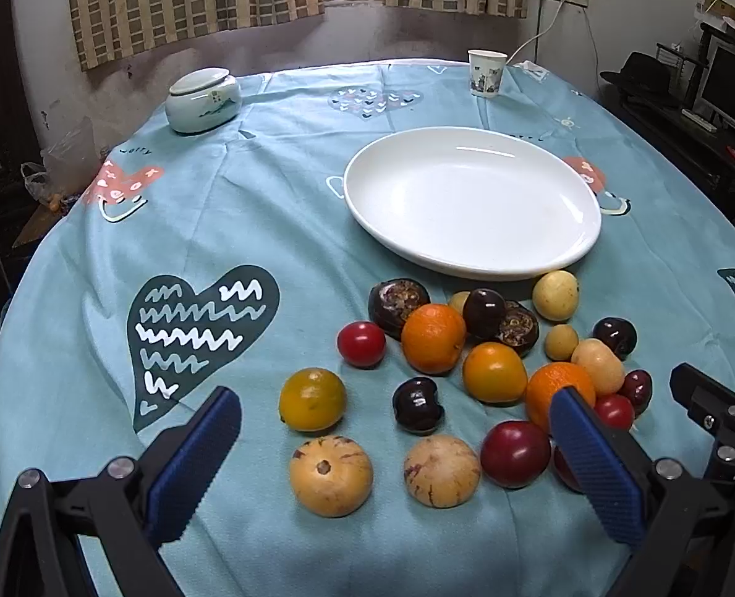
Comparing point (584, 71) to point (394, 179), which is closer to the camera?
point (394, 179)

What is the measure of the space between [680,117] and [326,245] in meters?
1.256

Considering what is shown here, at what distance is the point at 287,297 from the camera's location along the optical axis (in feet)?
0.986

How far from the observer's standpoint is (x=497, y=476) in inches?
7.10

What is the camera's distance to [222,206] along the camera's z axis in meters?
0.390

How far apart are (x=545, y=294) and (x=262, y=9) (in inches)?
44.95

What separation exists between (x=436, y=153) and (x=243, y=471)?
0.385m

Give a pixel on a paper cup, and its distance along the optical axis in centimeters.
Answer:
[485,71], 56.2 centimeters

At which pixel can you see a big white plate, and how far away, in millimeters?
(471,203), 368 millimeters

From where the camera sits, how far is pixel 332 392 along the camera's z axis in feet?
0.706

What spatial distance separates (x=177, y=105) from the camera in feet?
1.652

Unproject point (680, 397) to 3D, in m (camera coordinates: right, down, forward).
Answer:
(0.137, 0.046, 0.122)

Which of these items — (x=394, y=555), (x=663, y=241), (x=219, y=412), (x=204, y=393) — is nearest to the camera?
(x=219, y=412)

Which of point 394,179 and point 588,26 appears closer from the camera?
point 394,179

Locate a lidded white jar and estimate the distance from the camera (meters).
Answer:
(204, 99), 0.504 meters

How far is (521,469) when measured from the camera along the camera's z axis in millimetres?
175

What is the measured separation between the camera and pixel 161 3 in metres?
0.815

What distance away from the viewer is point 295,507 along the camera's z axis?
192mm

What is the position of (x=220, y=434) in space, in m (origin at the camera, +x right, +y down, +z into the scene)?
(-0.042, 0.039, 0.099)

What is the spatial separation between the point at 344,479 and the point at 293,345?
11.4 cm
